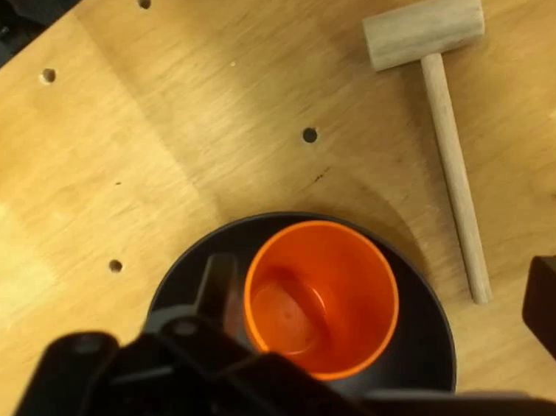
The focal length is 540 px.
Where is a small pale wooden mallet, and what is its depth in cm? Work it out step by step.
Pixel: (411, 33)
Edges: (419, 3), (487, 302)
Size in pixels = sqrt((487 - 419)^2 + (302 - 3)^2) = 307 px
True size ≈ 17.9 cm
Depth = focal length * true size / size in pixels = 540 * 17.9 / 307 = 31.5 cm
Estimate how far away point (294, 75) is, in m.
0.332
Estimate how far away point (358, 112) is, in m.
0.331
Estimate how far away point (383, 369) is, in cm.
34.2
